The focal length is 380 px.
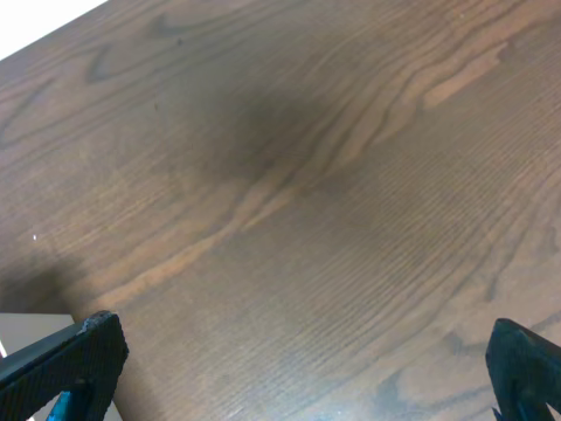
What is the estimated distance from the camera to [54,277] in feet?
1.251

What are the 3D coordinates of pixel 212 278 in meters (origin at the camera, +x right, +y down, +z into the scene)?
(-0.064, 0.064, 0.362)

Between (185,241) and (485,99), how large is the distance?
338 mm

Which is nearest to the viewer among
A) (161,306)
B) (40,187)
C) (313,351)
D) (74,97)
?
(313,351)

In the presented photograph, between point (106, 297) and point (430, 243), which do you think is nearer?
point (430, 243)

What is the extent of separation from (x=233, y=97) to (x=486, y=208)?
0.930 ft

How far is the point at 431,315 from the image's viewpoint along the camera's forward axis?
0.327 metres

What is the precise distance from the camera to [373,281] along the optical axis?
0.342 meters

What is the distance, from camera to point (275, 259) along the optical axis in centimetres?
35.9

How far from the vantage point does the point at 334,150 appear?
1.260ft

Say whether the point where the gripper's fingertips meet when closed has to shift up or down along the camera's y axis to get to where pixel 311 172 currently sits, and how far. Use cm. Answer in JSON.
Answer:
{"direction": "up", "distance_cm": 7.3}

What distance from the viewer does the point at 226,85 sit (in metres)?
0.422

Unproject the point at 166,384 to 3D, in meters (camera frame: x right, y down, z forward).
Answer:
(-0.100, 0.153, 0.340)

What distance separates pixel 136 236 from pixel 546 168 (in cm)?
40.7

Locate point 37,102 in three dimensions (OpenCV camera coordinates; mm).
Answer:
(-278, -124, 446)

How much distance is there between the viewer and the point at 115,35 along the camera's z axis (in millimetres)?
461

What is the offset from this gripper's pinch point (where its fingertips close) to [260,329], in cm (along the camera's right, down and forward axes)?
(-2.3, 7.2, 24.8)

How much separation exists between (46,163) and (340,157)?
317 mm

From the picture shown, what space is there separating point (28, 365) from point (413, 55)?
434 mm

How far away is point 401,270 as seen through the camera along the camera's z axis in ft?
1.121

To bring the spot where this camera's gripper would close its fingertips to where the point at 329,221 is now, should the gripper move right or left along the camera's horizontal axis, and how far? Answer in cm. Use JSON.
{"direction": "right", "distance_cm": 4.2}

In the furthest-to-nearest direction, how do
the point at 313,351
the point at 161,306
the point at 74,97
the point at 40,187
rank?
the point at 74,97 > the point at 40,187 > the point at 161,306 > the point at 313,351

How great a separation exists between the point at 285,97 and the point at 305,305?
0.219m

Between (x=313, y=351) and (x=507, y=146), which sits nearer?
(x=313, y=351)

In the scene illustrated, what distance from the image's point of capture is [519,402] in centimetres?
8.0

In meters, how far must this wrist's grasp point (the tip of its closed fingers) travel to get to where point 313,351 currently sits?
0.254

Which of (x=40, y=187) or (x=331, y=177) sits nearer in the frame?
(x=331, y=177)
